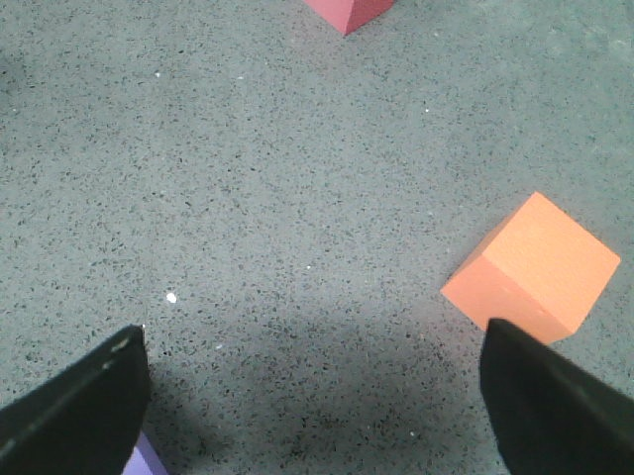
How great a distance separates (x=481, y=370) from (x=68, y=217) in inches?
10.33

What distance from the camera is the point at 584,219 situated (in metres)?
0.362

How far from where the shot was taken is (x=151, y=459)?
0.220 meters

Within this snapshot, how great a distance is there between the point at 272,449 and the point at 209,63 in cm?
26.9

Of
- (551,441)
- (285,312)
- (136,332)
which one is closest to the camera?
(551,441)

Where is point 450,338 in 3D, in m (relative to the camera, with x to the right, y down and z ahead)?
(0.084, 0.070, 0.302)

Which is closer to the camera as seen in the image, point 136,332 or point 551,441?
point 551,441

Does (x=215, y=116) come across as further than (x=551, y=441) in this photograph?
Yes

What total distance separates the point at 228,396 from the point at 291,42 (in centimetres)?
27.3

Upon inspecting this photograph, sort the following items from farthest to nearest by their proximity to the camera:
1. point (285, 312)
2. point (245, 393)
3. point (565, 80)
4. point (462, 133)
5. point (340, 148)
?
point (565, 80) > point (462, 133) > point (340, 148) > point (285, 312) > point (245, 393)

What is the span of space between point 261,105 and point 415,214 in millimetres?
137

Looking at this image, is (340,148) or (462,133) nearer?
(340,148)

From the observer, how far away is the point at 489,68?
0.418 metres

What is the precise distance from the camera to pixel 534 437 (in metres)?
0.093

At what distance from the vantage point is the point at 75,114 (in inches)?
12.95

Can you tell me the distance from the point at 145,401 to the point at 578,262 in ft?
0.789

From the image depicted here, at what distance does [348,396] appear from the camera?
10.89 inches

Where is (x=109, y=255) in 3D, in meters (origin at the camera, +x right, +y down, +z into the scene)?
(-0.121, 0.017, 0.289)

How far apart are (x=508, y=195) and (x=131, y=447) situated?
32.1cm

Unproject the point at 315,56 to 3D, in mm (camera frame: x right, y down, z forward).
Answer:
(1, -135, 390)

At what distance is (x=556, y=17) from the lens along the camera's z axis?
46.5cm

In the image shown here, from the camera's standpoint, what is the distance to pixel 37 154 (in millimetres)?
311

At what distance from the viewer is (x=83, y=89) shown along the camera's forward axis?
33.9 centimetres
